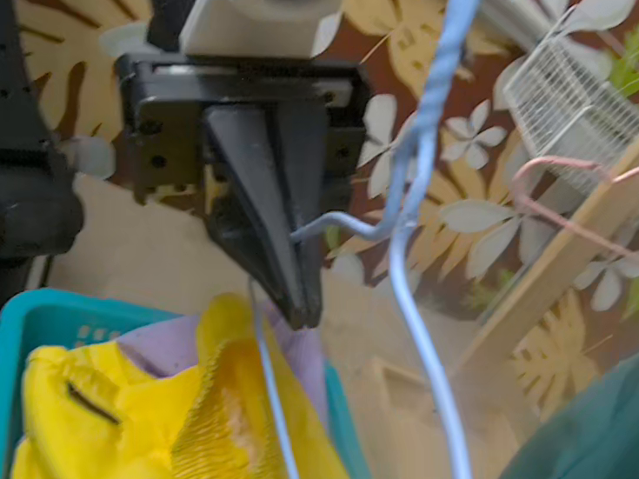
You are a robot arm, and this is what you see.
Between the surface at 598,48 and the surface at 294,269, the one more in the foreground is the surface at 294,269.
The difference in camera distance, the surface at 38,174 minus the surface at 143,63, is 229 mm.
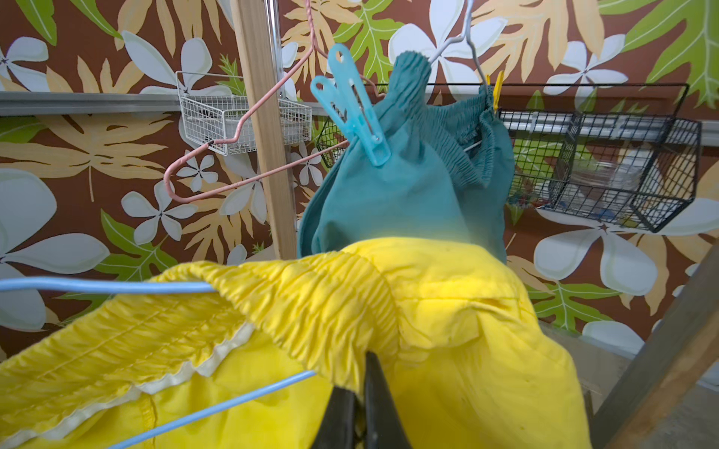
Between the surface at 75,403 and the surface at 377,30, the one more in the foreground is the surface at 75,403.
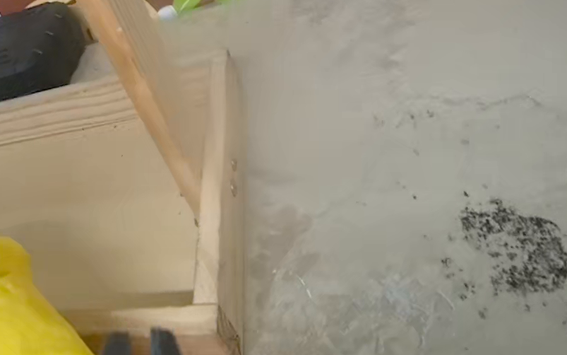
Between the surface at 246,291 and the surface at 315,15, the one more in the foreground is the surface at 246,291.
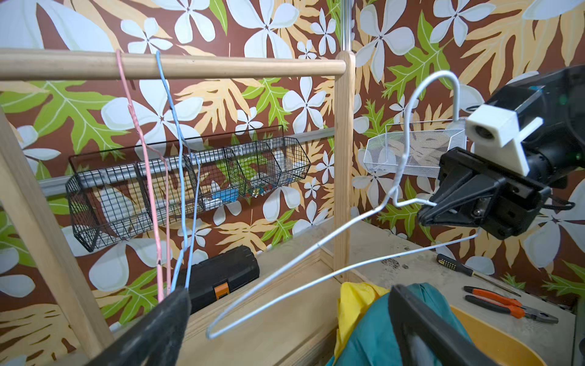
Between the surface at 357,335 and the surface at 490,117, the one more in the foreground is the surface at 490,117.
